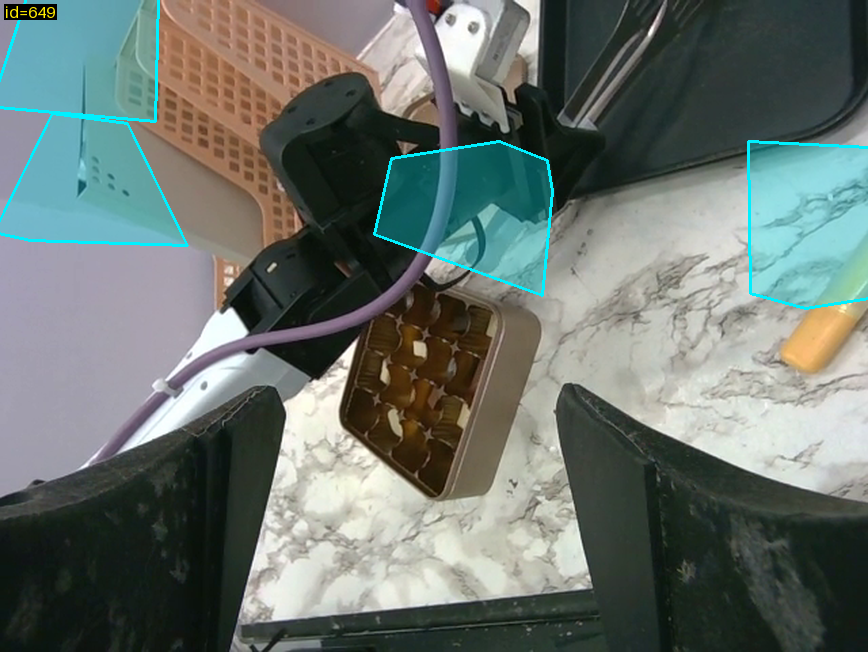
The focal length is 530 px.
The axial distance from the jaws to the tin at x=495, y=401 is 17.0 cm.
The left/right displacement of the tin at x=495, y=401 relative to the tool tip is 5.6 cm to the right.
